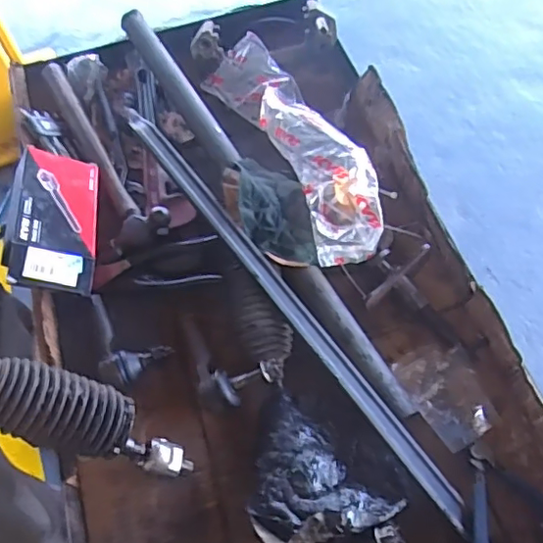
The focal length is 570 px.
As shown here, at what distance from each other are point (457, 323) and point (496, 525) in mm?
202

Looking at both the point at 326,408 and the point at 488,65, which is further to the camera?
the point at 488,65

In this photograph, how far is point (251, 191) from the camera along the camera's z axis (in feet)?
2.11

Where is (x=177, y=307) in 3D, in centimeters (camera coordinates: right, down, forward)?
(-10.8, 4.1, 65.8)

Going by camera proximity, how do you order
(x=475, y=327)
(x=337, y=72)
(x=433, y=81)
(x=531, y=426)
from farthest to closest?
1. (x=433, y=81)
2. (x=337, y=72)
3. (x=475, y=327)
4. (x=531, y=426)

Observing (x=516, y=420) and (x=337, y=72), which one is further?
(x=337, y=72)

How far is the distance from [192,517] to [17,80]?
2.113 ft

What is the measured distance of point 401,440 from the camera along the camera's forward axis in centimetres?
53.7

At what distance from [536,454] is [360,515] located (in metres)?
0.19

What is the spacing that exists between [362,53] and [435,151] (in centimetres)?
47.2

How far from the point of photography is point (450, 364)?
0.59 m

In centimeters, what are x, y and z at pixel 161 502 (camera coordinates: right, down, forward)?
(-10.8, 22.7, 56.0)

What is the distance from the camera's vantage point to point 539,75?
193.3cm

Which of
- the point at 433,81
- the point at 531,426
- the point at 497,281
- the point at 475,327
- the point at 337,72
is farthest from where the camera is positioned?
the point at 433,81

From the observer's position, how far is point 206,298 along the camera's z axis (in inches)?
25.09

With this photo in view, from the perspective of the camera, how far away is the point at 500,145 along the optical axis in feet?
5.96

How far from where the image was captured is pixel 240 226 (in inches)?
24.51

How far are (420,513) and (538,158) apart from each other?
1.55 meters

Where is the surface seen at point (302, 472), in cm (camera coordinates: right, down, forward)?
(2.8, 18.2, 51.6)

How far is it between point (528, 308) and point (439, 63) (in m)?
0.96

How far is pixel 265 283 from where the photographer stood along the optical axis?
589mm

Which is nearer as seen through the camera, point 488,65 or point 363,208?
point 363,208

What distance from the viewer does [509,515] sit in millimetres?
522
